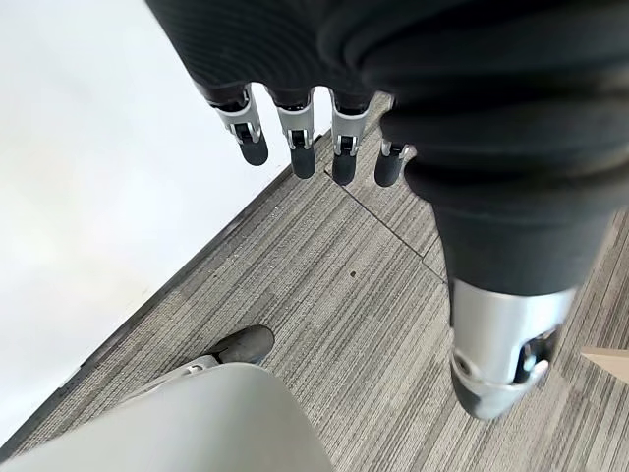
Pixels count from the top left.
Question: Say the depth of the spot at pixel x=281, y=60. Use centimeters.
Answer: 6.7cm

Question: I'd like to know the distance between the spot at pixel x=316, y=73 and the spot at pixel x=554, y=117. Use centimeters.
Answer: 4.7cm

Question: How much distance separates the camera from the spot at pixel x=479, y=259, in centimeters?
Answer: 6.0cm

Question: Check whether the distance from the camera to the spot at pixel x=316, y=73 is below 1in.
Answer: No

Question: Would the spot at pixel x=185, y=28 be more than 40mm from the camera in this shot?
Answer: Yes

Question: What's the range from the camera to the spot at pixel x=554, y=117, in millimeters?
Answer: 43mm

